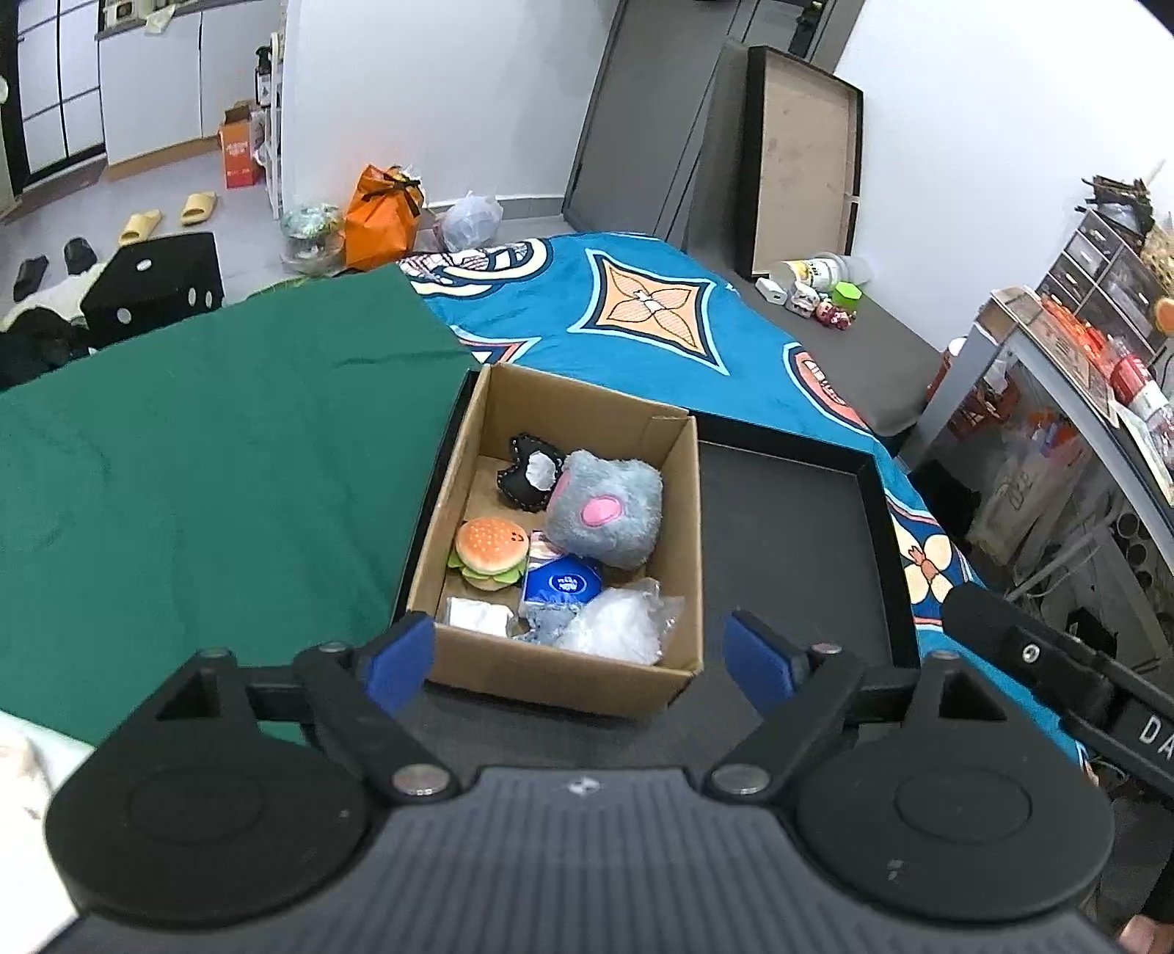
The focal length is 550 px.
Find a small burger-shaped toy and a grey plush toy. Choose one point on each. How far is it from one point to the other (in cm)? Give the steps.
Small burger-shaped toy: at (491, 548), depth ≈ 34.5 cm
Grey plush toy: at (605, 505), depth ≈ 33.3 cm
Gap in the image plane ≈ 7.8 cm
Depth gap = 34.5 − 33.3 = 1.2 cm
Straight-line distance = √(gap in the image plane² + depth gap²) = √(7.8² + 1.2²) = 7.9 cm
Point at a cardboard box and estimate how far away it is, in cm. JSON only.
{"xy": [242, 137], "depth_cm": 134.8}
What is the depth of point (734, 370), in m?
0.60
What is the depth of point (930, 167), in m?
0.74
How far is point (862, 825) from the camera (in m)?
0.05
